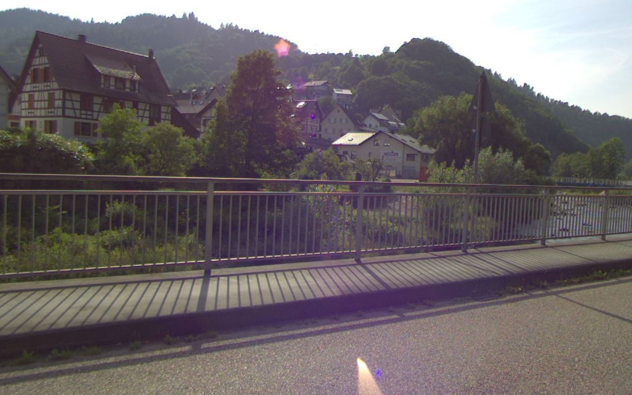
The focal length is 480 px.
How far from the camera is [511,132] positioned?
73.2 metres

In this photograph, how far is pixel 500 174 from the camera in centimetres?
5653

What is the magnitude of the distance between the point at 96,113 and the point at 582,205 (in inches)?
1992

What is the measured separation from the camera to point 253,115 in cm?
3871

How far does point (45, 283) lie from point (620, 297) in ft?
76.1

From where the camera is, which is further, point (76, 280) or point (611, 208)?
point (76, 280)

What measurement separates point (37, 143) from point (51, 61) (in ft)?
69.7

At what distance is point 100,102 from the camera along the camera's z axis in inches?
2029

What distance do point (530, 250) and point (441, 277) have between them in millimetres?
3237

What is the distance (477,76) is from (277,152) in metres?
32.3

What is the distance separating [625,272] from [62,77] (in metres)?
52.2

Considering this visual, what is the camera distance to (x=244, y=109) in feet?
131

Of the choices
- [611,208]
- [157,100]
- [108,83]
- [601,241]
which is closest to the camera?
[601,241]

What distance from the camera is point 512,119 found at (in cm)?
7255

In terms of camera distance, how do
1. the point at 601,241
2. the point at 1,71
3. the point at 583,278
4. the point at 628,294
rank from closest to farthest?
the point at 628,294 → the point at 583,278 → the point at 601,241 → the point at 1,71

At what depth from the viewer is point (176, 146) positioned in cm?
3736

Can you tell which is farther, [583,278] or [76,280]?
[76,280]

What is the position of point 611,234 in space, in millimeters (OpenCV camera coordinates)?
(7198, 865, 11623)

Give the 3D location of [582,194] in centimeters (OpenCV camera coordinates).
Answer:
(606, -8, 1081)

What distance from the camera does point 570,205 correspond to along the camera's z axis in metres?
10.6

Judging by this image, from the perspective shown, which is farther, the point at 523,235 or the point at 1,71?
the point at 1,71

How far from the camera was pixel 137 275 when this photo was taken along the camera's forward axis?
2411 centimetres

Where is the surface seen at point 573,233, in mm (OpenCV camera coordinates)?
(5783, 760, 10719)
